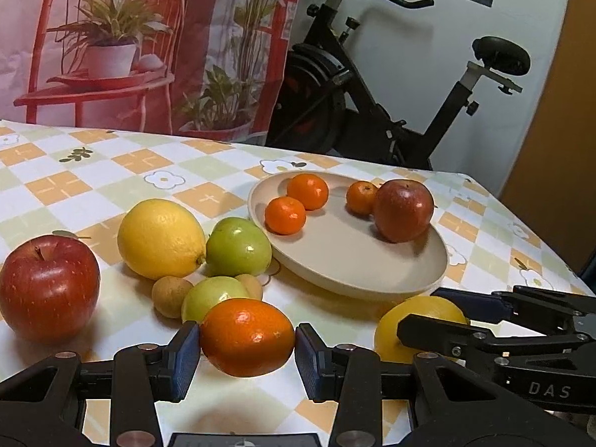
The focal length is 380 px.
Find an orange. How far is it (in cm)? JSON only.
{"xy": [246, 336], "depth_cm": 13.5}
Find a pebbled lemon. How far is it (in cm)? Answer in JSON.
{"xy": [159, 236], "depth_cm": 23.6}
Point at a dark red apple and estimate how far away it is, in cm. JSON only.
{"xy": [403, 203], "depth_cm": 32.9}
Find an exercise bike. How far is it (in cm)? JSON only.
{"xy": [312, 120], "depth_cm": 138.9}
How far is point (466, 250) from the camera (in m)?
0.38
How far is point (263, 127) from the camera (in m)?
1.41
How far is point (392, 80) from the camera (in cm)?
137.4
